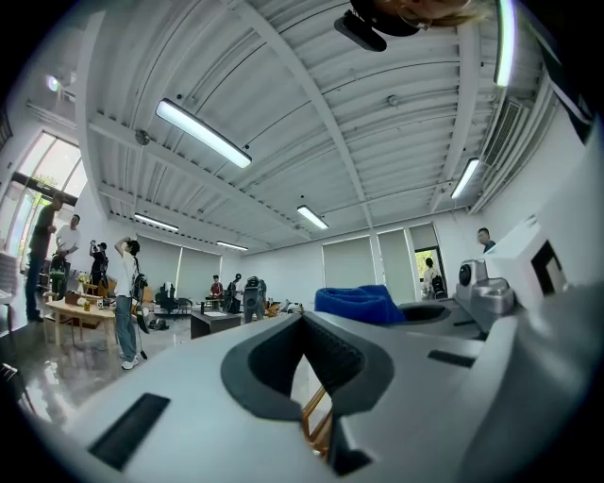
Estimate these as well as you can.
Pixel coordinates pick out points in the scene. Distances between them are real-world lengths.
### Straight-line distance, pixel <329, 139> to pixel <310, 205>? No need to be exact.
1.6 meters

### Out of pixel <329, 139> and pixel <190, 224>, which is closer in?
Pixel <329, 139>

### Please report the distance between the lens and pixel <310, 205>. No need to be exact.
3.1 meters

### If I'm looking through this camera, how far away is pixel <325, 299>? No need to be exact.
0.1 meters

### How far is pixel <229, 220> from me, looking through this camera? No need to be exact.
3.6 meters

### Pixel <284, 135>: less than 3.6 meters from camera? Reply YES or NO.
YES

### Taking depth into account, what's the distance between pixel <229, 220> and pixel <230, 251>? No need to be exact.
2.3 meters

